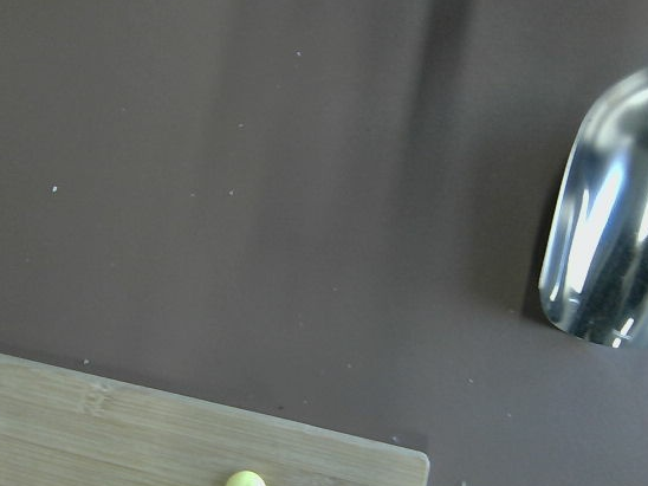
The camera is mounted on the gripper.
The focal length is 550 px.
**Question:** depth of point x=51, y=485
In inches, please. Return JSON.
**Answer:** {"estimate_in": 11.7}

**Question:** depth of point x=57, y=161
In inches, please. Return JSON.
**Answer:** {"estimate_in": 13.5}

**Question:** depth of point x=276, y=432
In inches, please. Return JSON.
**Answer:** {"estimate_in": 11.5}

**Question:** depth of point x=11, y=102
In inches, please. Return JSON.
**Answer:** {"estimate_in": 13.8}

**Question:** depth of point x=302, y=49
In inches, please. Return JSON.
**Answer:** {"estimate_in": 13.4}

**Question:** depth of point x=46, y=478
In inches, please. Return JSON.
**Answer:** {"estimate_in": 11.8}

